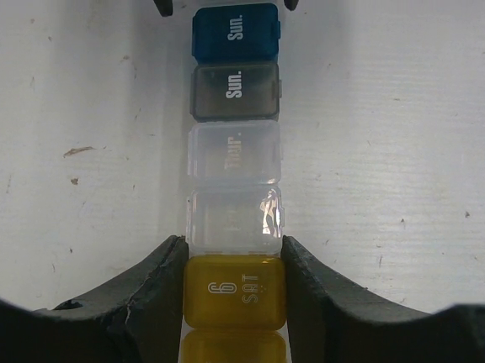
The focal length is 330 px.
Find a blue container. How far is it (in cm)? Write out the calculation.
Location: (233, 33)
Edges: (193, 35), (280, 31)
Span in the image = sqrt((280 - 193)^2 + (35 - 31)^2) = 87 px
Physical span: about 3.9 cm
Distance from the camera = focal length * physical span / span in the image = 330 * 3.9 / 87 = 14.8 cm
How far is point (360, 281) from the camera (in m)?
0.15
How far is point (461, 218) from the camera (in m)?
0.15
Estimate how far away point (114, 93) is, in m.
0.17
